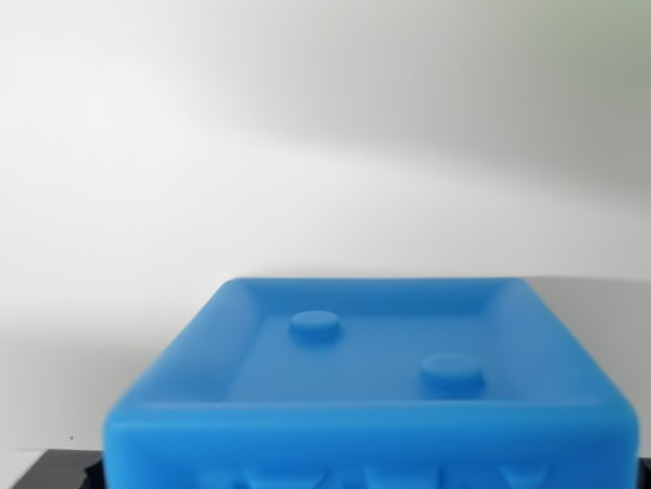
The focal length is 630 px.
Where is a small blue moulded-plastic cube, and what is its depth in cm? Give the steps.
Location: (339, 440)
Opposite edges: (106, 441), (636, 441)
Apparent span = 636 - 106 = 530 px
Real span: about 5.6 cm
Distance from the camera = focal length * real span / apparent span = 630 * 5.6 / 530 = 6.7 cm
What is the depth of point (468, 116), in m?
0.102
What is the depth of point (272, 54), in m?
0.100
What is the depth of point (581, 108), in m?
0.102
